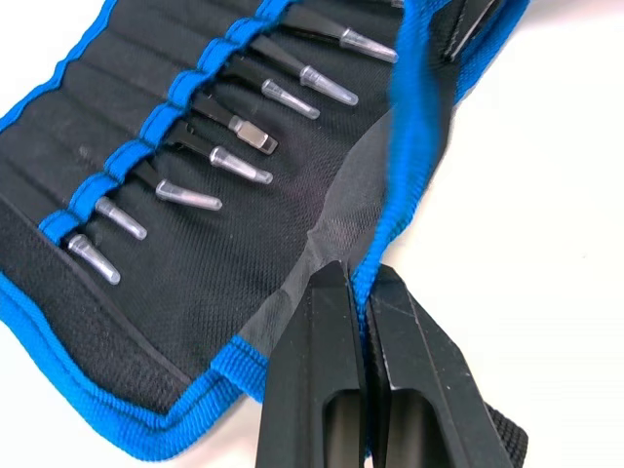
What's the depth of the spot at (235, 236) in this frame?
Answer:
128 millimetres
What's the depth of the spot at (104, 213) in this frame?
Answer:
137 millimetres
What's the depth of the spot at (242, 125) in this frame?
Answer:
142 millimetres
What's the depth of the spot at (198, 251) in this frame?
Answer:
128 millimetres
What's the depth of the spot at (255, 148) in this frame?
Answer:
140 millimetres
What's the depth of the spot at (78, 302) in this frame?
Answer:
123 millimetres
